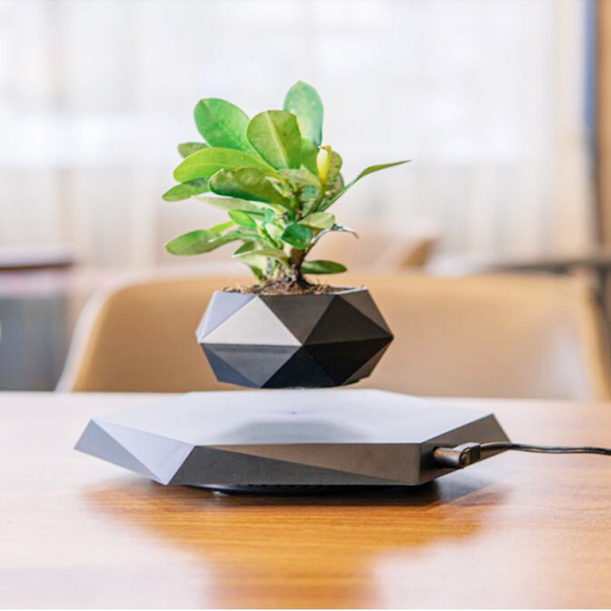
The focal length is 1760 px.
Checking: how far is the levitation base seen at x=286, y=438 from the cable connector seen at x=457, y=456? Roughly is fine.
9 cm

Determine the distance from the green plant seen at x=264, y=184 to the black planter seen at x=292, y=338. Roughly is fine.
8 cm

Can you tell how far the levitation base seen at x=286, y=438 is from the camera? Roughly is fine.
87 cm

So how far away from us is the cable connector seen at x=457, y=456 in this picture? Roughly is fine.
87 cm

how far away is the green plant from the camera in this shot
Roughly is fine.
88 cm

